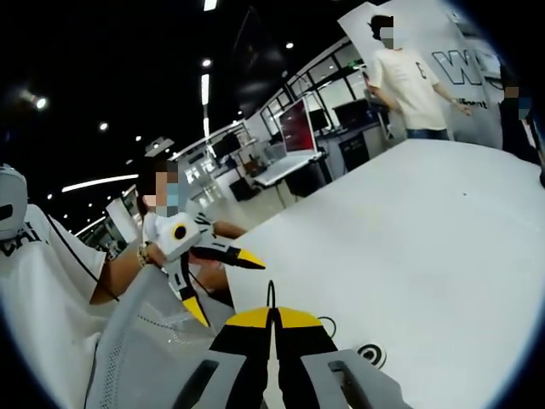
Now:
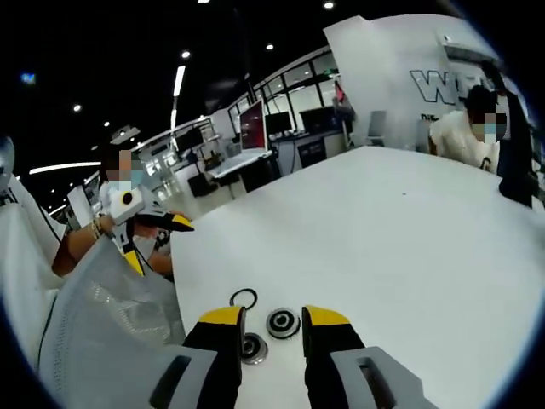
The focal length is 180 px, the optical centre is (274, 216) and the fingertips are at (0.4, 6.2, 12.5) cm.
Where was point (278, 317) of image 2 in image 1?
[364, 351]
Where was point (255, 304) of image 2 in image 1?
[335, 334]
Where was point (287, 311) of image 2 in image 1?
[374, 345]
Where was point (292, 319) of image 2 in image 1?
[380, 353]
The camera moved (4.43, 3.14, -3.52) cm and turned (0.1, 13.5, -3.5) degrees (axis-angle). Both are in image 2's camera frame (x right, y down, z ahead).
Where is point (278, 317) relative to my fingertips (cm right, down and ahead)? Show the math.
Same point in image 1: (364, 351)
Lens distortion: too large to triangulate
Depth ≈ 20.1 cm
Right of the camera ≈ 0.4 cm
Down from the camera ≈ 12.6 cm
From the fingertips = (right, down, depth) - fingertips = (0.4, 12.6, 20.1) - (0.4, 6.2, 12.5) = (0.0, 6.4, 7.6) cm
Would closing now pinch that exact spot? no
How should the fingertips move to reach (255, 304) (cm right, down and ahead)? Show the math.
Same point in image 1: (335, 334)
Lens distortion: too large to triangulate
Depth ≈ 24.2 cm
Right of the camera ≈ -2.8 cm
Down from the camera ≈ 12.9 cm
From the fingertips = (right, down, depth) - fingertips = (-2.8, 12.9, 24.2) - (0.4, 6.2, 12.5) = (-3.2, 6.7, 11.7) cm
Would closing now pinch that exact spot? no
